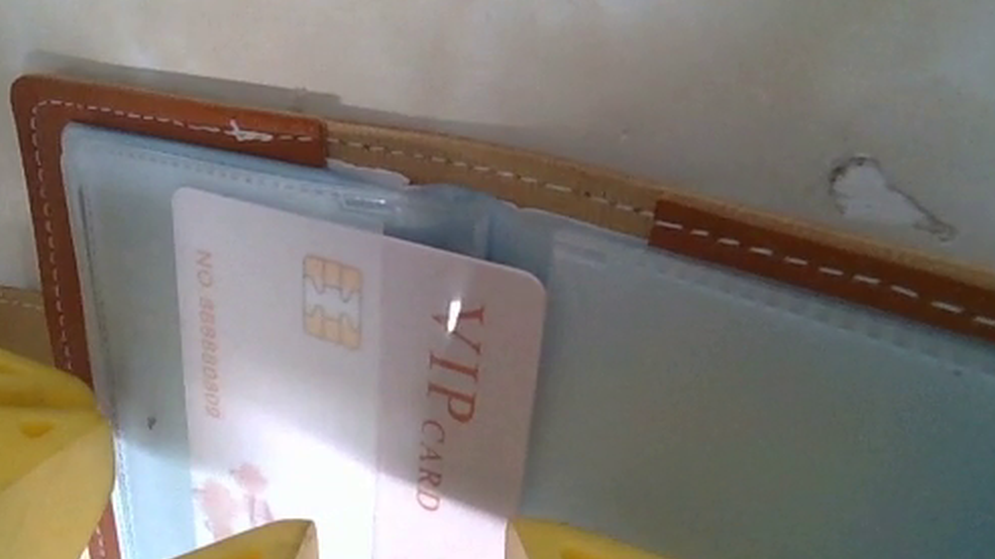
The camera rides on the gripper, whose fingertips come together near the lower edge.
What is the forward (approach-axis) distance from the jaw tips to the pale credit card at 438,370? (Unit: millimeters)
16

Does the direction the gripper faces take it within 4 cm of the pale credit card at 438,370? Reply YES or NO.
YES

